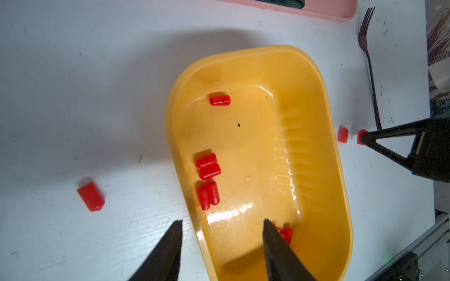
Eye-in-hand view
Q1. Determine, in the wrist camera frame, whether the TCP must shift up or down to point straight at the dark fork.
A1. Up, as the camera sees it.

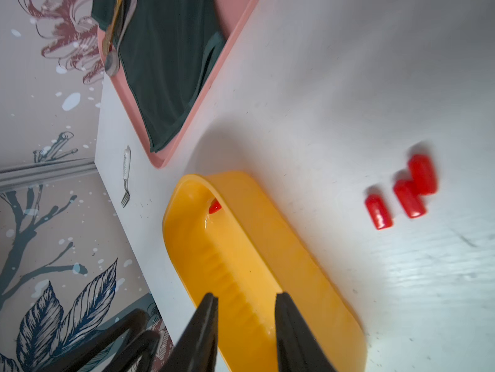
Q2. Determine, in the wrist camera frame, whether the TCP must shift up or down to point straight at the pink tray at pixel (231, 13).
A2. Up, as the camera sees it.

